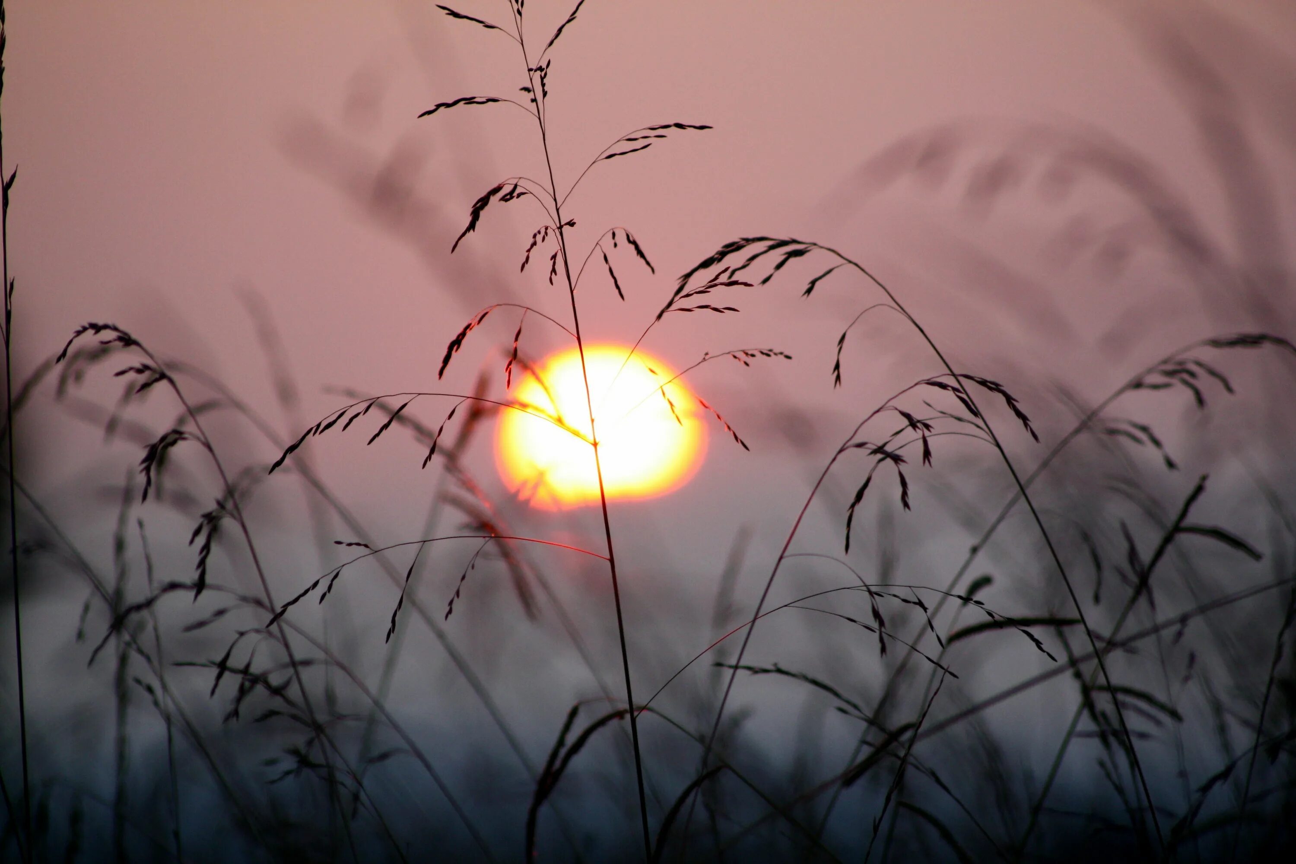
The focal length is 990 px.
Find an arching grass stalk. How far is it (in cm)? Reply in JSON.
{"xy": [594, 434], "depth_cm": 37.8}
